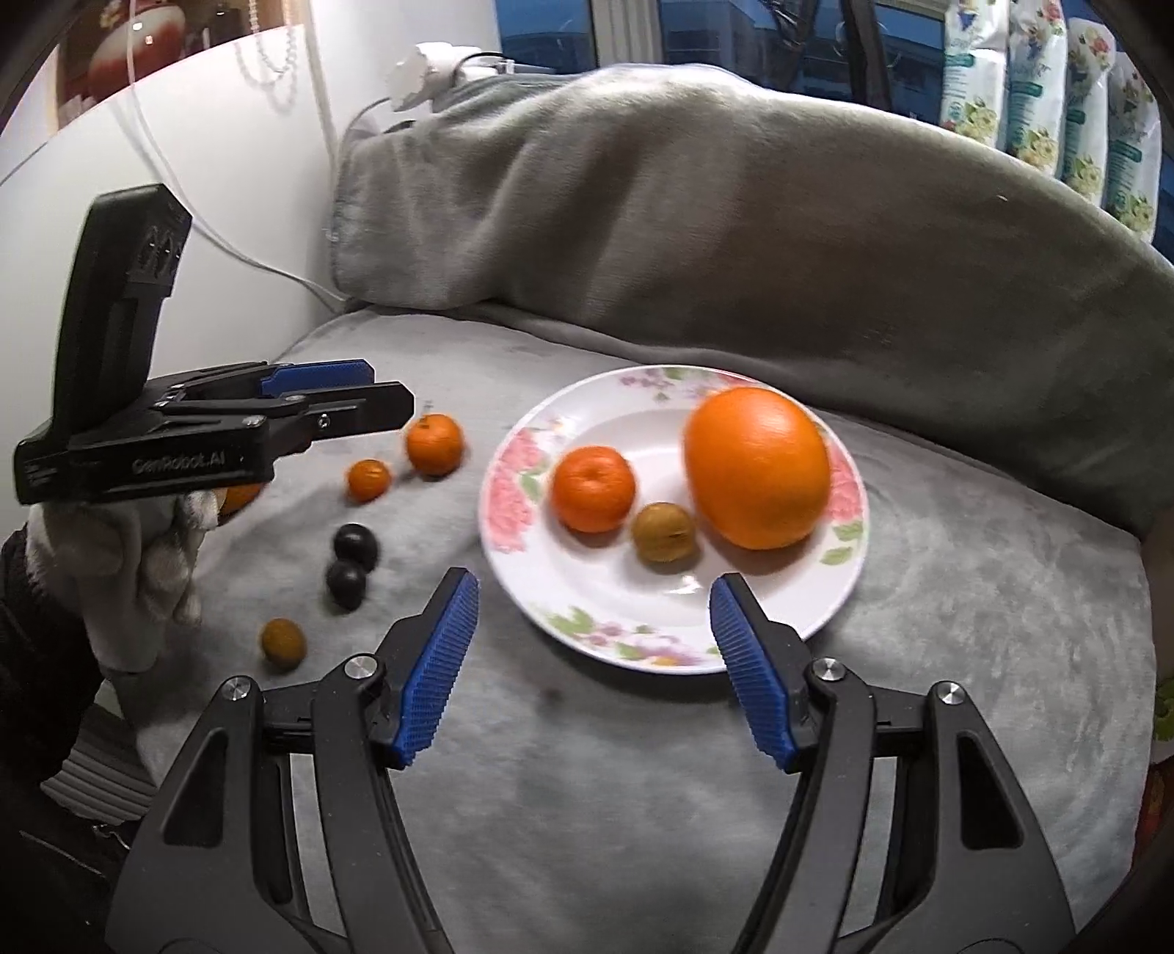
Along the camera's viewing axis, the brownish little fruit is 7.3 inches out.
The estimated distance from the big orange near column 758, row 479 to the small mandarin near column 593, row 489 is 2.8 inches.
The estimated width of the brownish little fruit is 1.1 inches.
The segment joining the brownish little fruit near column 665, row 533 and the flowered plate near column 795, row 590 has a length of 2.4 inches.
